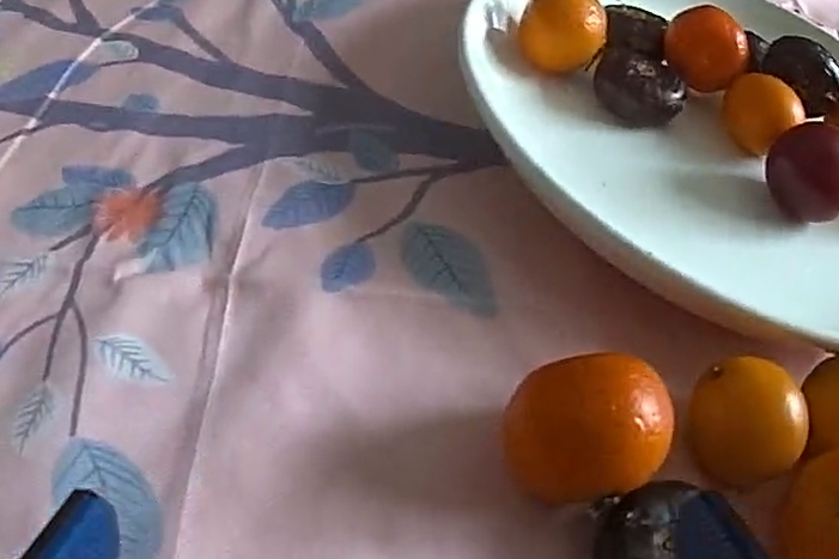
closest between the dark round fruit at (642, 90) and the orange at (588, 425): orange
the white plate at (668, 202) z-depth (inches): 10
